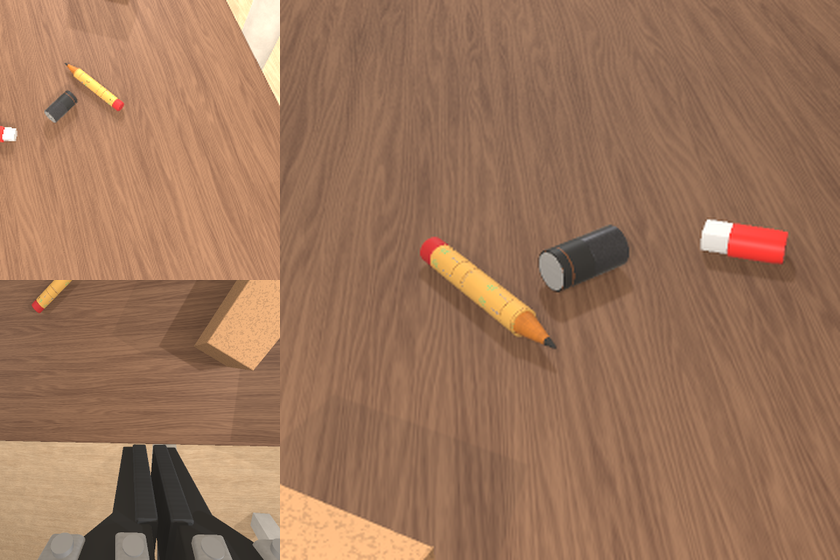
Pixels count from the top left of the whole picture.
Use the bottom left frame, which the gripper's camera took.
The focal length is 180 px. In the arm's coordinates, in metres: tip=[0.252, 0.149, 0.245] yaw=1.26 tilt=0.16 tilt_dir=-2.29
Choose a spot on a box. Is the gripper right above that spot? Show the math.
Box: pixel (253, 320)
Where the gripper would land: (154, 385)
Error right in the image ≈ 0.104 m
Error up in the image ≈ 0.089 m
Image right, in the arm's axes = (cos(yaw), sin(yaw)) = (cos(1.26), sin(1.26)) = (0.306, 0.952)
Image up, in the arm's axes = (-sin(yaw), cos(yaw)) = (-0.952, 0.306)
Move = error right · image right + error up · image up = 0.104 · (0.306, 0.952) + 0.089 · (-0.952, 0.306) = (-0.053, 0.126) m
Goal = tip + move = (0.252, 0.149) + (-0.053, 0.126) = (0.199, 0.275) m
Distance to move = √((-0.053)² + 0.126²) = 0.137 m
Lined up (within 0.02 m)? 0.137 ≥ 0.02, so no
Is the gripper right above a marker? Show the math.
Marker: pixel (49, 295)
Where the gripper would land: (154, 385)
Error right in the image ≈ -0.177 m
Error up in the image ≈ 0.142 m
Image right, in the arm's axes = (cos(yaw), sin(yaw)) = (cos(1.26), sin(1.26)) = (0.306, 0.952)
Image up, in the arm's axes = (-sin(yaw), cos(yaw)) = (-0.952, 0.306)
Move = error right · image right + error up · image up = -0.177 · (0.306, 0.952) + 0.142 · (-0.952, 0.306) = (-0.189, -0.125) m
Goal = tip + move = (0.252, 0.149) + (-0.189, -0.125) = (0.063, 0.024) m
Distance to move = √((-0.189)² + (-0.125)²) = 0.227 m
Lined up (within 0.02 m)? 0.227 ≥ 0.02, so no
